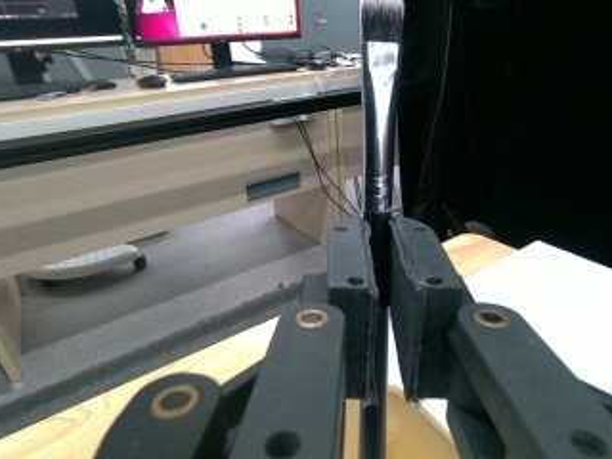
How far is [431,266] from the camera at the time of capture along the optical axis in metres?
0.081

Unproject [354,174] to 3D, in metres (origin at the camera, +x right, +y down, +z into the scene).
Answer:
(0.197, -0.217, 1.649)

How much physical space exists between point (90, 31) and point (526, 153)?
4.760 feet

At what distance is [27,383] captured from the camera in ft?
4.210

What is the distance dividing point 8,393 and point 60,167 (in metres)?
0.677

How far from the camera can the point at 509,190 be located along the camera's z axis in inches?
52.01

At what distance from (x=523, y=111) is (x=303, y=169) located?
0.751 meters

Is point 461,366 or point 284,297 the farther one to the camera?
point 284,297

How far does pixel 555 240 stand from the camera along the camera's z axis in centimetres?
123.1

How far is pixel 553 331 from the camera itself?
35.7 centimetres

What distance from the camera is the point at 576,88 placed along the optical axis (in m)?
1.030

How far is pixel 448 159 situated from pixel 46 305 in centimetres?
158.2

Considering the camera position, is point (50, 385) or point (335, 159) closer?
point (50, 385)

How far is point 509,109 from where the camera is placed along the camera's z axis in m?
1.228

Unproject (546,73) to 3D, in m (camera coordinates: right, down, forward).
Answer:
(0.662, -0.430, 1.093)

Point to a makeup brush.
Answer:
(379, 106)

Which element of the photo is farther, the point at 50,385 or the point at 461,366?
the point at 50,385

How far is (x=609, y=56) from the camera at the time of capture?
937 millimetres
